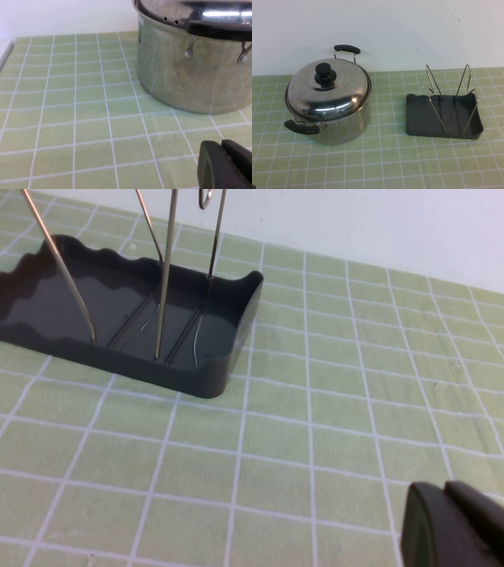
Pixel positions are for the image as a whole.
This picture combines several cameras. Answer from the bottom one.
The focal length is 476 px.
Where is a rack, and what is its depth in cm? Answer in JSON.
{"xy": [117, 323], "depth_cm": 39.8}
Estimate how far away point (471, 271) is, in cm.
56.3
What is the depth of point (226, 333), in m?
0.413
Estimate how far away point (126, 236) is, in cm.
51.7
